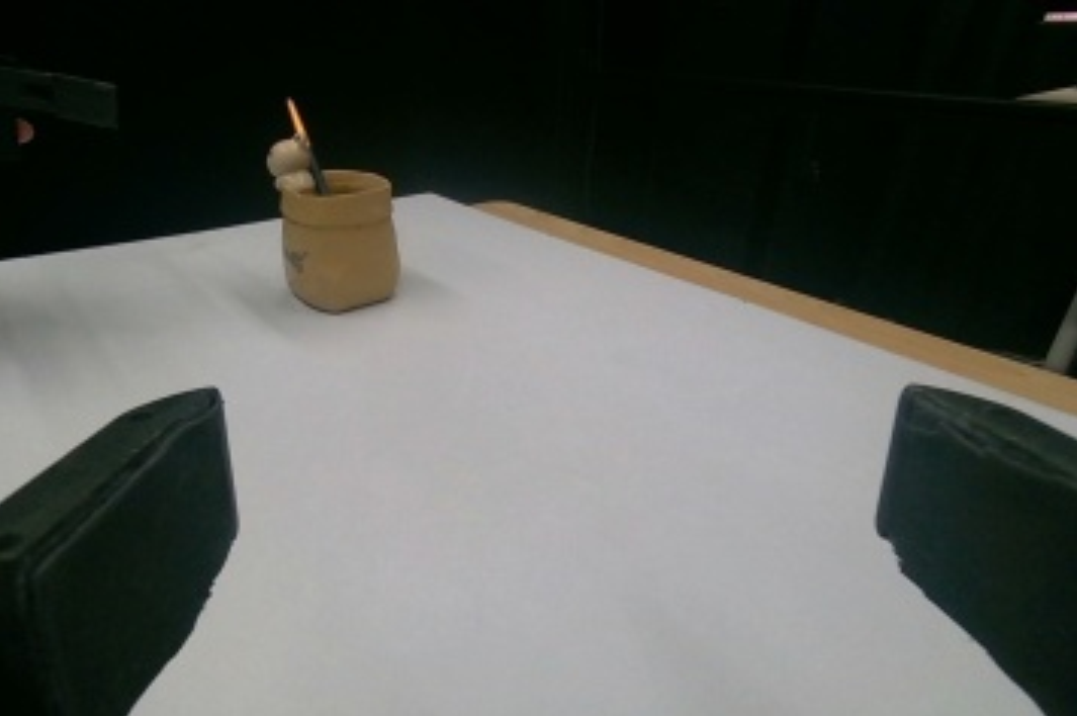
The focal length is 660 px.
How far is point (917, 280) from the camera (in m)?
1.87
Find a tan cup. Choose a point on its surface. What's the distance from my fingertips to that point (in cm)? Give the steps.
Where the fingertips would meet: at (545, 402), depth ~ 11.2 cm
Tan cup: at (335, 226), depth ~ 40.9 cm
Forward = object depth - fingertip depth = 40.9 - 11.2 = 29.7 cm
Right of the fingertips ~ -10.7 cm
Down from the fingertips ~ -9.2 cm
Distance = sqrt(forward**2 + right**2 + down**2) = sqrt(29.7**2 + (-10.7)**2 + (-9.2)**2) = 32.9 cm
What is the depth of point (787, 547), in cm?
24.6
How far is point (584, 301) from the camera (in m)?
0.46
